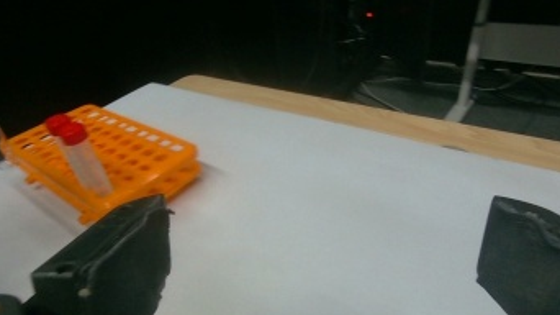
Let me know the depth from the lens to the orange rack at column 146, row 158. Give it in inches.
Approximately 15.1 inches.
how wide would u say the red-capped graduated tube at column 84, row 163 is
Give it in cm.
Approximately 2.5 centimeters.
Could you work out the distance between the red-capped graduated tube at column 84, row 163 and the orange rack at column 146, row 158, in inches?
Approximately 3.1 inches.
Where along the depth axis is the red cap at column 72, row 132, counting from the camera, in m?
Approximately 0.289 meters.
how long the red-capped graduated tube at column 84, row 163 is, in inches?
Approximately 2.9 inches.
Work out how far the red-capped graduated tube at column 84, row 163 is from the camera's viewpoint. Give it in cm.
Approximately 30.8 centimeters.
